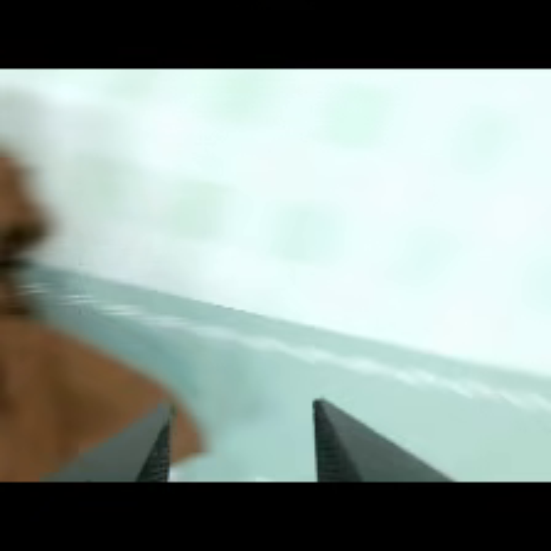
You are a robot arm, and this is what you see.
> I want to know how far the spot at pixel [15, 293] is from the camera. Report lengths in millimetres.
Approx. 422 millimetres
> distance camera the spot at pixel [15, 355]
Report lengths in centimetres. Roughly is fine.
Approx. 42 centimetres
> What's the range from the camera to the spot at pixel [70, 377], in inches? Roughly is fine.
Approx. 16 inches
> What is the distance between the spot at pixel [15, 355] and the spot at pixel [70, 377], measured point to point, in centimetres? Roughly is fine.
Approx. 4 centimetres
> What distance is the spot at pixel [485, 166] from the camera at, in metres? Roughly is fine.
Approx. 0.35 metres
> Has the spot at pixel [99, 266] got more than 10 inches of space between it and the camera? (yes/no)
Yes
